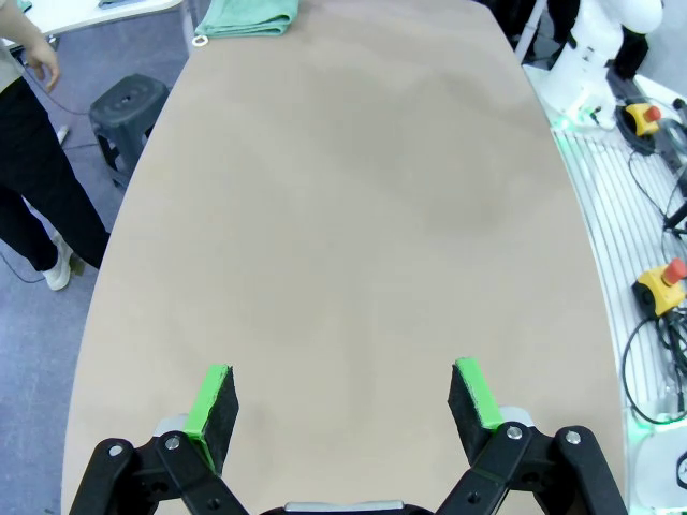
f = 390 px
What's the depth to point (56,295)?

1.271 meters

Between point (463,279) and point (78,233), how much farther out is the latter?

0.643 meters

From this vantage point, how far off is point (644,96)?

0.823 meters

ok so point (28,137) and point (190,98), which one is further away from the camera in this shot

point (28,137)

Report the point-to-point distance between point (190,98) and point (28,137).

0.554 meters

